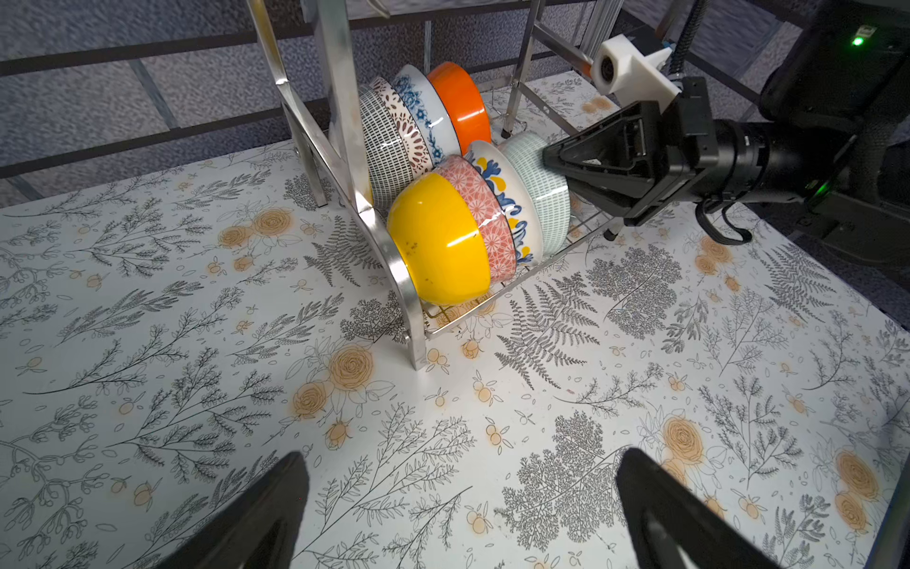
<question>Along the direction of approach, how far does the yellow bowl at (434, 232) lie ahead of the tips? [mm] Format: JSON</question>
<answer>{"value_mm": 161}</answer>
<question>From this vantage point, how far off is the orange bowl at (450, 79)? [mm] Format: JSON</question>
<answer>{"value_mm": 310}</answer>
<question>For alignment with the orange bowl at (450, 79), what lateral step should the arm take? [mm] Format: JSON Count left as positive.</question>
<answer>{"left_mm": 9}</answer>
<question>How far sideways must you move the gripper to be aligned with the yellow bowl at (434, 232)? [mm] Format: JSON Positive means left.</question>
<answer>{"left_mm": 18}</answer>
